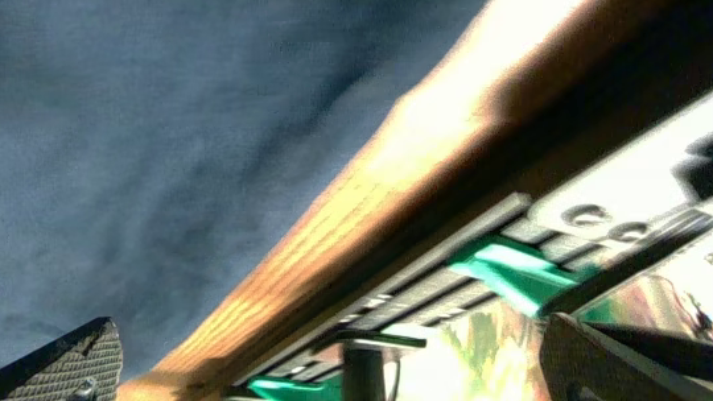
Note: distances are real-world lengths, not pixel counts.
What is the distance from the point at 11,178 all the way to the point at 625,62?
0.576ft

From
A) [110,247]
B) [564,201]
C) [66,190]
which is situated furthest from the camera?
[110,247]

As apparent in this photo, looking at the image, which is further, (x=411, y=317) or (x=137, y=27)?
(x=411, y=317)

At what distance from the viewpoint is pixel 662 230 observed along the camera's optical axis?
0.122 metres

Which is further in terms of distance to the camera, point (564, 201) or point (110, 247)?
point (110, 247)

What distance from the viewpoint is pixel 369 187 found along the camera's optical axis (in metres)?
0.150

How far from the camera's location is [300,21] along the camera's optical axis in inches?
3.49

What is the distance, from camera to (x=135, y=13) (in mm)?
88

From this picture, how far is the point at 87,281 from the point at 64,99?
106mm

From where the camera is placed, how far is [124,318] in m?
0.191

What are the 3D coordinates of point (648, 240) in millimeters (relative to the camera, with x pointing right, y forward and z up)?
(82, 126, -11)

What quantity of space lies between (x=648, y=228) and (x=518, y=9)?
0.231ft

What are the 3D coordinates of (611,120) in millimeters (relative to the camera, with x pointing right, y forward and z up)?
(59, 103, 19)

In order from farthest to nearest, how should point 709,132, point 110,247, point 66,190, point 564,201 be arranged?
point 110,247
point 66,190
point 564,201
point 709,132

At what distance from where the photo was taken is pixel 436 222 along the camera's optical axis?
15.4 centimetres

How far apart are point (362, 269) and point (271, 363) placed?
0.430 feet

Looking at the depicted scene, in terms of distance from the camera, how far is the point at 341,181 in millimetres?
147

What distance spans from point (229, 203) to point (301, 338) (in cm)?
13.3

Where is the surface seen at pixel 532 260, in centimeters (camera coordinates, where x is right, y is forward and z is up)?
(5.9, 14.9, -2.0)

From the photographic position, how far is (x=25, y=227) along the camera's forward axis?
0.484 ft

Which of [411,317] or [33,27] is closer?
[33,27]

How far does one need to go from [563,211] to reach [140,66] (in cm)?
11.1

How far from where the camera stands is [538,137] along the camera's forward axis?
0.123 m
